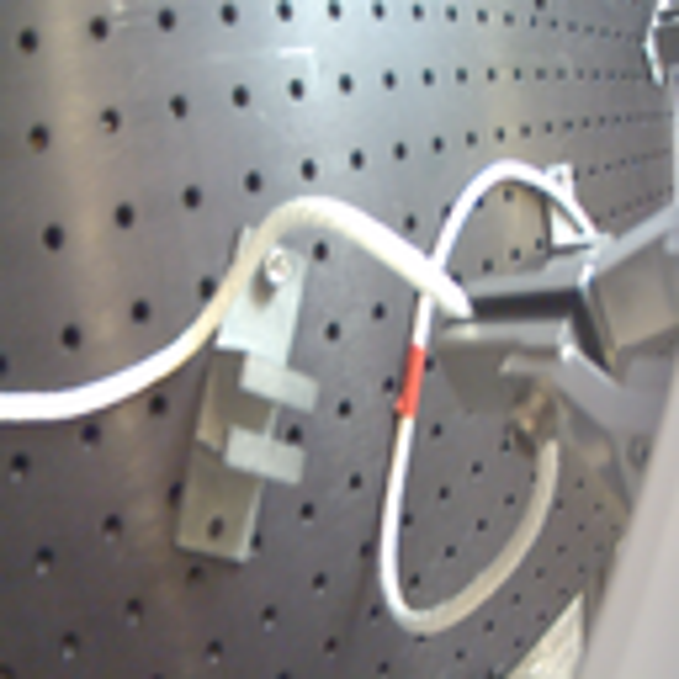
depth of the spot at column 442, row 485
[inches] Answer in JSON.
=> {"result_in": 10.5}
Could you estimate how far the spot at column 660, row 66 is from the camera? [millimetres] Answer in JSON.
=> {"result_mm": 426}
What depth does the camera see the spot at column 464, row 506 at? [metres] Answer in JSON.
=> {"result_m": 0.276}
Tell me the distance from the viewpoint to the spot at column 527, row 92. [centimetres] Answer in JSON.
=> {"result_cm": 30.1}
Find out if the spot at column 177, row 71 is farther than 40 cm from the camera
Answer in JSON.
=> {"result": false}
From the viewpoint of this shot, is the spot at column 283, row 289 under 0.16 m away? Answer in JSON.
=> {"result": false}
